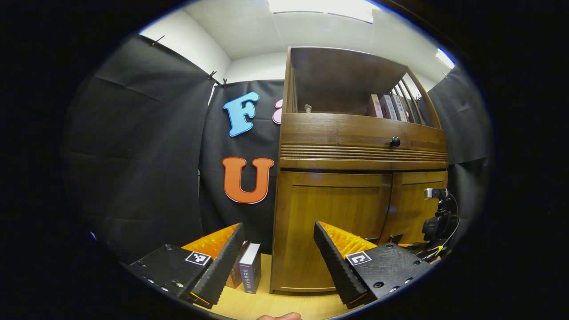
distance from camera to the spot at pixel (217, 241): 94 mm
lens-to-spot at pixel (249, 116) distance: 806 mm
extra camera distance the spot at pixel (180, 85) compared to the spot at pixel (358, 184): 273 mm
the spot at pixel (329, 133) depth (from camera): 293 mm
